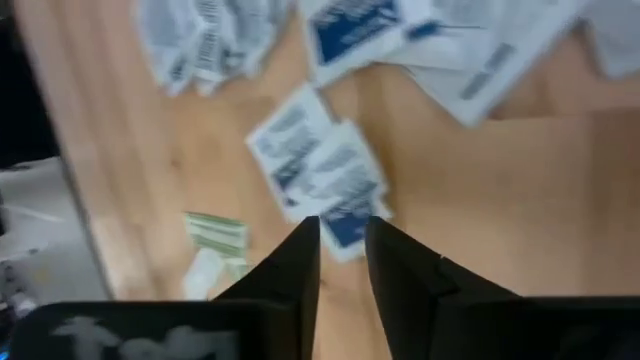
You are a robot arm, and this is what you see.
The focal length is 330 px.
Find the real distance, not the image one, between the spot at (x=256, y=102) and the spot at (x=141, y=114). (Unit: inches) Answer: 4.2 in
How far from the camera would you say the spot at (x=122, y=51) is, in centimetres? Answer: 20.8 cm
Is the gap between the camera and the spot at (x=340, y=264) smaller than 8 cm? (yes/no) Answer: No
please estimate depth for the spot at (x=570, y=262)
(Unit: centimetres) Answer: 10.2 cm
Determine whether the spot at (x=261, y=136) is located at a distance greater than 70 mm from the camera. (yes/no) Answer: Yes
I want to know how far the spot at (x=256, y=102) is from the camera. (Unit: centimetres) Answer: 15.6 cm
